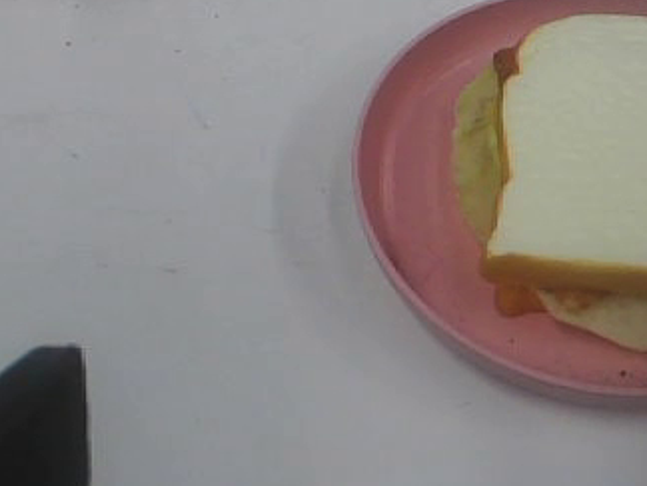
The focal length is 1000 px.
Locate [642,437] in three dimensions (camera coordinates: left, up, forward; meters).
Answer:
(-0.116, -0.070, 0.366)

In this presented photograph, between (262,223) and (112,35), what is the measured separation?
0.148 m

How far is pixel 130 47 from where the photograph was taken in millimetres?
503

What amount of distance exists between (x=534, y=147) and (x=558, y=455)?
4.51 inches

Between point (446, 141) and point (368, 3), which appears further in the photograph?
point (368, 3)

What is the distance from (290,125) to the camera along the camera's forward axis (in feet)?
1.528

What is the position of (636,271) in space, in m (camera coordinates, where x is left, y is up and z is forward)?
(-0.112, -0.010, 0.355)

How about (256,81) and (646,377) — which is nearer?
(646,377)

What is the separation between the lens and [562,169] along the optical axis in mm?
376

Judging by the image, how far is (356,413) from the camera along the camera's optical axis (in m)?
0.379

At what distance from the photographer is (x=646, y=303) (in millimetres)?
371

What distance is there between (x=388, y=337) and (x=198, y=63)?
0.181 m

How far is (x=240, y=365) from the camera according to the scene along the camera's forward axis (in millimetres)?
395

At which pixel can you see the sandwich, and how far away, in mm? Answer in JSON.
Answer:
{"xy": [634, 157], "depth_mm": 377}

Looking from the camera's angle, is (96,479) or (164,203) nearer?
(96,479)

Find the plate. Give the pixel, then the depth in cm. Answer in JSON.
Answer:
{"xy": [408, 205], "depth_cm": 42.4}

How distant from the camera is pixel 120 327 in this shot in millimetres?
409

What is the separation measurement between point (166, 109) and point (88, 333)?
0.399 feet

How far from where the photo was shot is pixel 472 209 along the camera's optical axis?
40.1 cm
